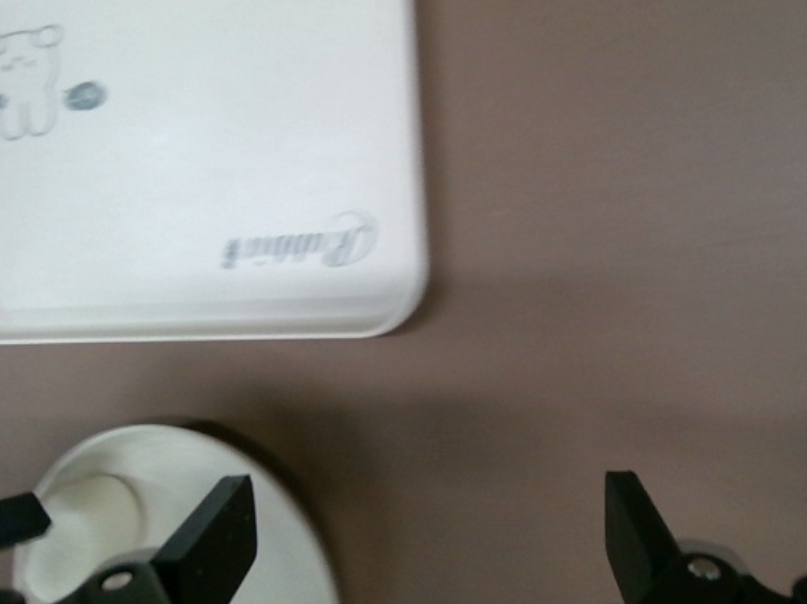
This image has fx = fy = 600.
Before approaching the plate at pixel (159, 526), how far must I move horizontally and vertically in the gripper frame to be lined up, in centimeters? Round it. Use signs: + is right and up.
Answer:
[-16, -10]
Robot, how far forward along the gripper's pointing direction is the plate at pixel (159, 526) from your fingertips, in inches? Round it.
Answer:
6
